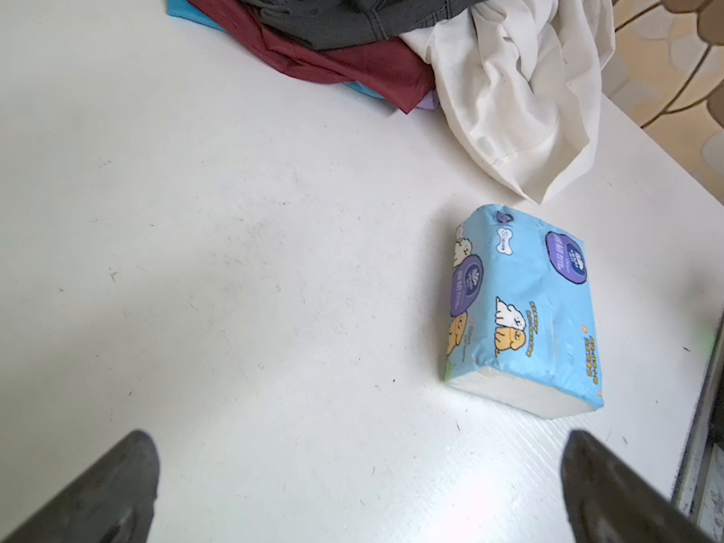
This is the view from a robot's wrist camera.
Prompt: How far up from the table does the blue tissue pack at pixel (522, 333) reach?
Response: 64 millimeters

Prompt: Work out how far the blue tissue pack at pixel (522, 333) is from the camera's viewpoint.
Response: 279 millimeters

